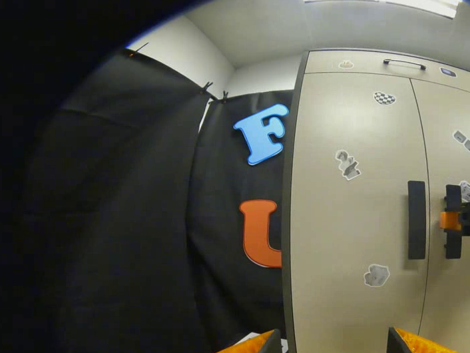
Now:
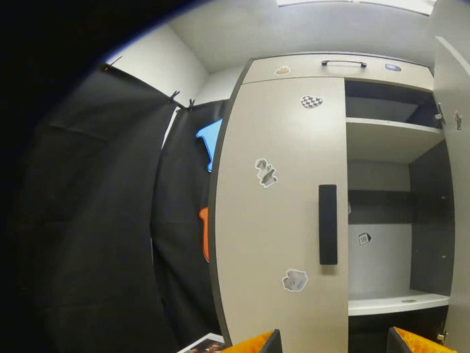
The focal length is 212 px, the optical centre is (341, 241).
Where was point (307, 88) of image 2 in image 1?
[376, 85]
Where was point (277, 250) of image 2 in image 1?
[361, 244]
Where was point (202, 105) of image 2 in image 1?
[236, 97]
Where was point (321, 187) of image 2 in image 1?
[410, 183]
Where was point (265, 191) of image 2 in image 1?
[348, 183]
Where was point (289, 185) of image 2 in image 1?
[373, 179]
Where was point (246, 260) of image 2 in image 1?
[326, 254]
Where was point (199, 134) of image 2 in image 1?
[236, 126]
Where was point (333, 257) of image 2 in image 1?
[422, 252]
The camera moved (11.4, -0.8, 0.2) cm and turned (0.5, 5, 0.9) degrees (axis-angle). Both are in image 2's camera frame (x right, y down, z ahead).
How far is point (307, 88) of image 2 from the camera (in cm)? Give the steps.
Match in image 1: (376, 85)
Lens distortion: too large to triangulate
Depth by eye ≈ 34.5 cm
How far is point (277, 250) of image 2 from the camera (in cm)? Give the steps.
Match in image 1: (361, 244)
Lens distortion: small
Without the rotation = (361, 244) rotated by (-0.5, -5, -0.9) degrees = (343, 246)
Disparity in x = 343 - 277 = 66 px
Pixels from centre = 343 - 341 = 2 px
Depth = (focal length * move right - pixels from centre * move ahead) / disparity = (212 * 11.4 - 2 * 0.2) / 66 = (2416.8 - 0.4) / 66 = 2416.4 / 66 = 36.6 cm
